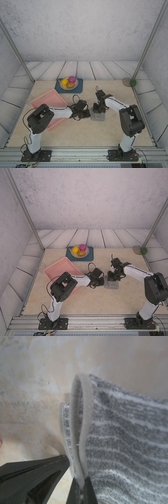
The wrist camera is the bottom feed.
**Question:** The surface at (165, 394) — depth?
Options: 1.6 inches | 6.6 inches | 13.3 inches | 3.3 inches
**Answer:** 3.3 inches

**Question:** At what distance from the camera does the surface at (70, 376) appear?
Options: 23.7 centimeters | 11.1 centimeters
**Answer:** 11.1 centimeters

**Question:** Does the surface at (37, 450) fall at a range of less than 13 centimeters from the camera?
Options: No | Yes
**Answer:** No

